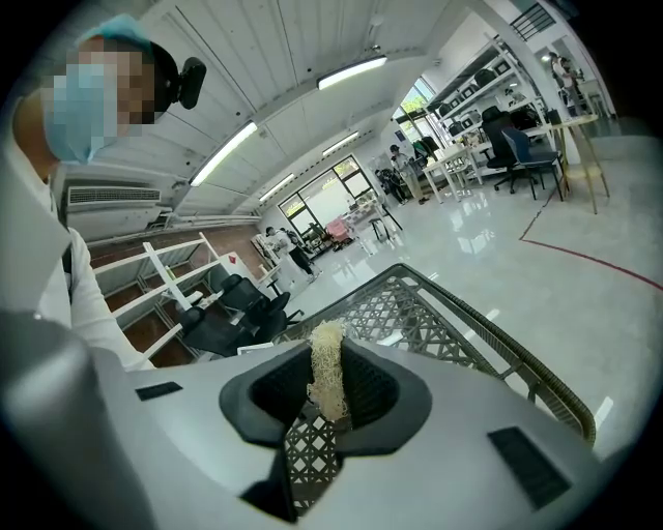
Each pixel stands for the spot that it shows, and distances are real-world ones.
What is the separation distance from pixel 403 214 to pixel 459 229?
2.18m

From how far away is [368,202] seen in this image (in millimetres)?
2436

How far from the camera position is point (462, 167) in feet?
6.71

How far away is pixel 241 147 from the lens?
216.2 centimetres

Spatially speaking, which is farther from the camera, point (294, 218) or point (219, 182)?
point (294, 218)

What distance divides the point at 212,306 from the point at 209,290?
329 mm

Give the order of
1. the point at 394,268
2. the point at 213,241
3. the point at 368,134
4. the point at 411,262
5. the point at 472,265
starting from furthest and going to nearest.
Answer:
the point at 368,134
the point at 213,241
the point at 411,262
the point at 472,265
the point at 394,268

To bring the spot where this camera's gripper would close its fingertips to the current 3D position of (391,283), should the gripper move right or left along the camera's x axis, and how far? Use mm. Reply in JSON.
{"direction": "right", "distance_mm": 207}

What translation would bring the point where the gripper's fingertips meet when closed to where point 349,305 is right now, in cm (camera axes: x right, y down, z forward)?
(8.0, 10.0, 42.3)

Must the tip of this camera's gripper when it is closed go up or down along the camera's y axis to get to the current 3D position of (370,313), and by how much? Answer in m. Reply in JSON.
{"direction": "down", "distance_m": 0.098}

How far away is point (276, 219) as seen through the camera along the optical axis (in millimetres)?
4750

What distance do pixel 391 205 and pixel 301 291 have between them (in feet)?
12.64

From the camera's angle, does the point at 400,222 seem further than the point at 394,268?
Yes

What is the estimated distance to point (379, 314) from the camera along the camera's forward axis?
41.1cm

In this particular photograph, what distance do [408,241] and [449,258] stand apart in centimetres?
93.8

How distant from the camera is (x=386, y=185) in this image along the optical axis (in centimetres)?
445.8

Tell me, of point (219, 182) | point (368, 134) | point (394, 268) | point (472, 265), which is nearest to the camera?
point (394, 268)

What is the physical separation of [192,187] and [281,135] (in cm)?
190.3

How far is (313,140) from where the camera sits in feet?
10.95

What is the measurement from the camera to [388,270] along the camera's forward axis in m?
0.54

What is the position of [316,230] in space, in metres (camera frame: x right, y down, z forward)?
(-0.377, -0.975, 4.799)

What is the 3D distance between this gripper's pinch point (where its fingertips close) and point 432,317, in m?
0.30

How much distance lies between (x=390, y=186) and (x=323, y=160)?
2.19 m

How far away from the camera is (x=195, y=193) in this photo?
2.31 m

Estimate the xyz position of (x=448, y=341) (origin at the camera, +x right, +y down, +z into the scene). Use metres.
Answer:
(0.215, 0.143, 0.225)

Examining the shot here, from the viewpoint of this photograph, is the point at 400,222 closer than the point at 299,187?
Yes

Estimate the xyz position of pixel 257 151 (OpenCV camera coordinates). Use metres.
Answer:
(-1.394, -2.160, 2.554)
